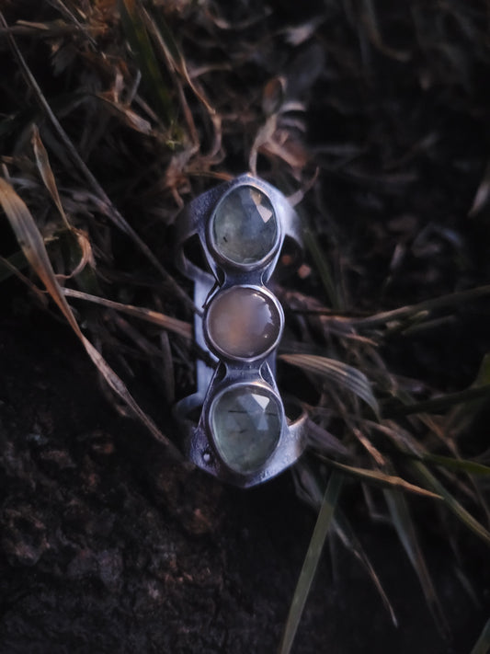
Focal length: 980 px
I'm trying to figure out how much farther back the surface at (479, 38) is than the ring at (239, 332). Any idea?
3.7 cm
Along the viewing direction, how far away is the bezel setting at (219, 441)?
14.2 cm
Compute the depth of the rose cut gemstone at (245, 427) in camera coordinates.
14.3 cm
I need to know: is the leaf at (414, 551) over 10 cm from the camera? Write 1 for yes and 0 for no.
1
